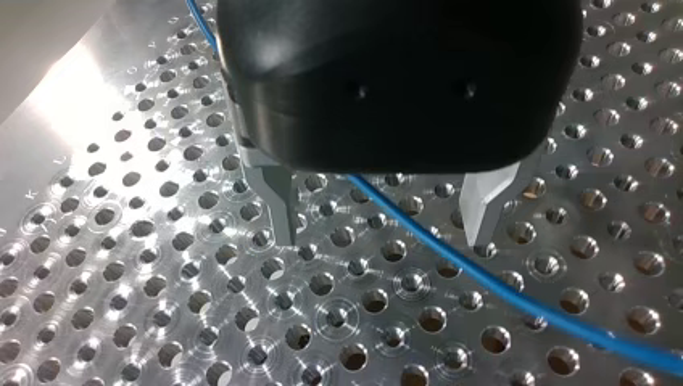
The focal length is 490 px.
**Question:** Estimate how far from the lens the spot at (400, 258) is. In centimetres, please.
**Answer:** 18.1

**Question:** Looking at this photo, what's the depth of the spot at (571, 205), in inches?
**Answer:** 6.9

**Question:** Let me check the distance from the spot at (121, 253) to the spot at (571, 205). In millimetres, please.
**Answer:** 172

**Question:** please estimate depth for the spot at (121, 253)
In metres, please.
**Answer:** 0.195

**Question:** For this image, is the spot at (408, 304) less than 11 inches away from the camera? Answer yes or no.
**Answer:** Yes

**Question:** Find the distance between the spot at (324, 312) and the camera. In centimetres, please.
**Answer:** 16.9

